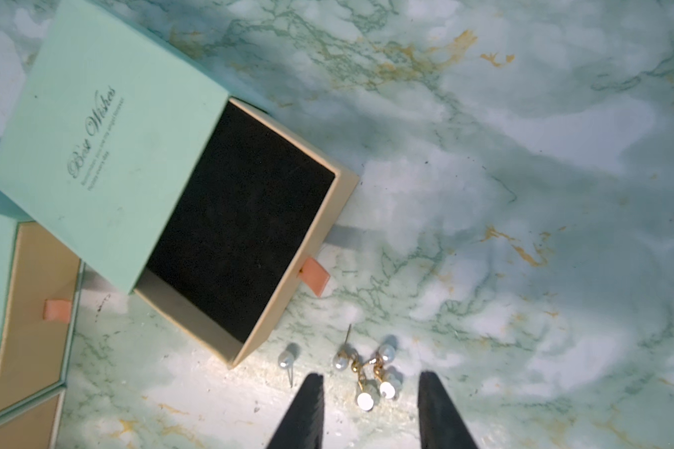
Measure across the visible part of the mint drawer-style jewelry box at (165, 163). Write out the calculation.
True size: about 9.1 cm
Edge pixels: (93, 268), (221, 85)
Size in pixels = sqrt((221 - 93)^2 + (268 - 85)^2) = 223 px
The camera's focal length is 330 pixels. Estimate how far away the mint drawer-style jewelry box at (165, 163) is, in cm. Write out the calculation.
Depth = focal length * true size / size in pixels = 330 * 9.1 / 223 = 13.5 cm
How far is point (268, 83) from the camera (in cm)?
16.4
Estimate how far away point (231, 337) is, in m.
0.143
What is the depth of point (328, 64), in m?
0.159
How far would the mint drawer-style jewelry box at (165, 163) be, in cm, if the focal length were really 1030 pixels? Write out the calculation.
Depth = focal length * true size / size in pixels = 1030 * 9.1 / 223 = 42.0 cm
